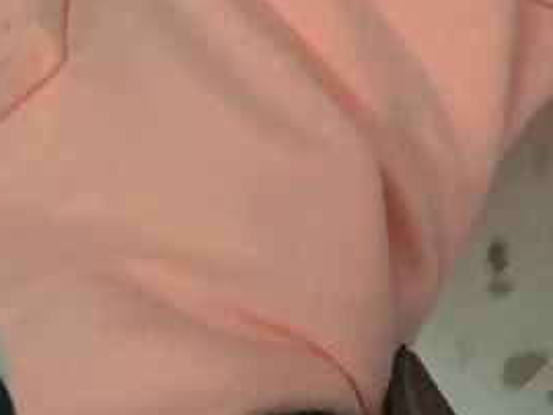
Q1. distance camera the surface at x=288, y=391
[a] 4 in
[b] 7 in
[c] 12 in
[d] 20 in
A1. [a] 4 in

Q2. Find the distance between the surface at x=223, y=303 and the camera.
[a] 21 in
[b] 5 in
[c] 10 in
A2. [b] 5 in

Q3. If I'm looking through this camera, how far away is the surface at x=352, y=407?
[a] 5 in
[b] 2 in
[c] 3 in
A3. [a] 5 in

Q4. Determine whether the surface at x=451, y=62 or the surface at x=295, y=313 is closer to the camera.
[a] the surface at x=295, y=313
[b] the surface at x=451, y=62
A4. [a] the surface at x=295, y=313

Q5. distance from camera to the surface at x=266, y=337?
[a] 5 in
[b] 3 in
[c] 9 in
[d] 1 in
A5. [a] 5 in

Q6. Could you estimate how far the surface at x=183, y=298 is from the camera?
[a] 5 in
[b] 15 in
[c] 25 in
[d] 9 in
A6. [a] 5 in

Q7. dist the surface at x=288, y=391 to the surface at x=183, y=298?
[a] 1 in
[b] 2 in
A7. [a] 1 in

